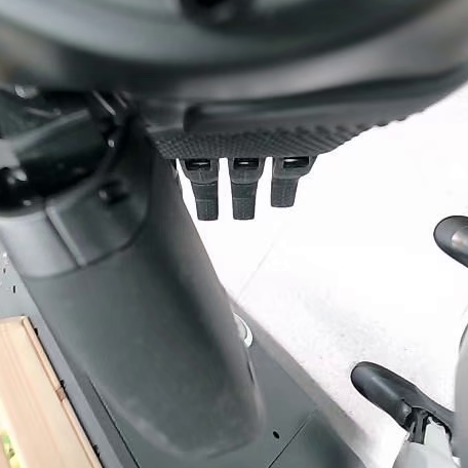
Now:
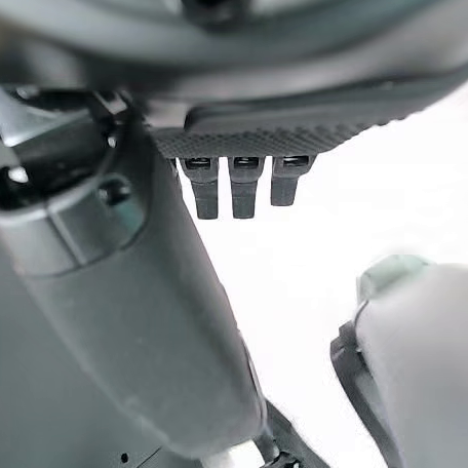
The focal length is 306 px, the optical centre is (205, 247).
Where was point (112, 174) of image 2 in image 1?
on the gripper
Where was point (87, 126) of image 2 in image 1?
on the gripper
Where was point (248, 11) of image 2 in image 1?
on the gripper
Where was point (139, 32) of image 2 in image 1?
on the gripper
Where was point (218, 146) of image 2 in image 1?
on the gripper
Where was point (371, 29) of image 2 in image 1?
on the gripper
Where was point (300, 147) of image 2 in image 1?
on the gripper
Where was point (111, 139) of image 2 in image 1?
on the gripper
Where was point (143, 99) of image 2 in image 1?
on the gripper
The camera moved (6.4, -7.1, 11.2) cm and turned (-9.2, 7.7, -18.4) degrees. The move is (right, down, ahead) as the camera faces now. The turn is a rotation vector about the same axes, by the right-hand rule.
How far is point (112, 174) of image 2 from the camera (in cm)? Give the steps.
Same point in image 1: it moves with the camera, so can't triangulate
Estimated depth ≈ 5.3 cm
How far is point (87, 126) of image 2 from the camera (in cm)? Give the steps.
Same point in image 1: it moves with the camera, so can't triangulate
Estimated depth ≈ 5.2 cm
